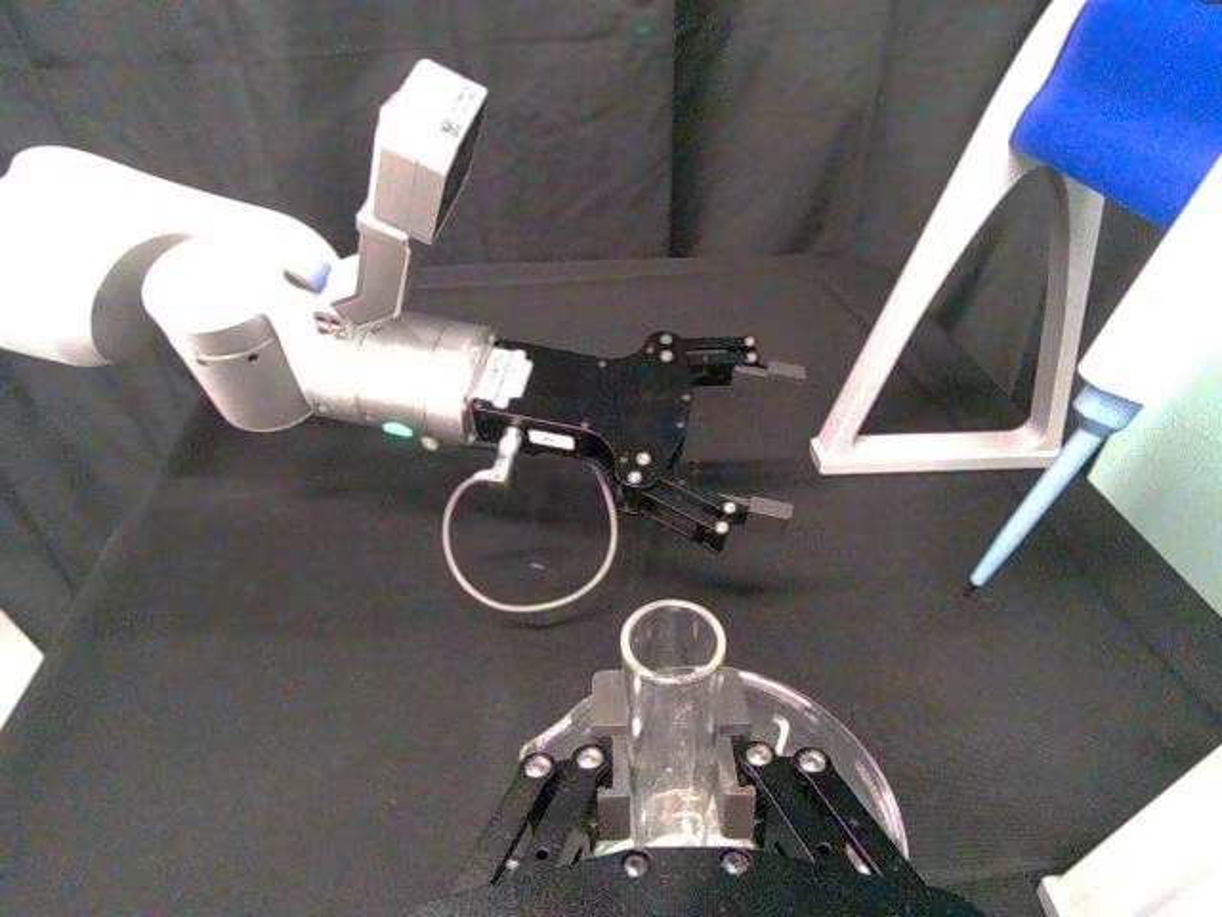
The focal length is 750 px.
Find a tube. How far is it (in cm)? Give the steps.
Location: (673, 640)
Endpoints: (629, 723), (715, 723)
Apparent size = 715 − 629 = 86 px
Actual size ≈ 1.6 cm
Distance = focal length × actual size / apparent size = 750 × 1.6 / 86 = 14.0 cm
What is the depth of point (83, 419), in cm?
87.2
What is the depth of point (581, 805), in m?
0.127
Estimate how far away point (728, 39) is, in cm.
64.6
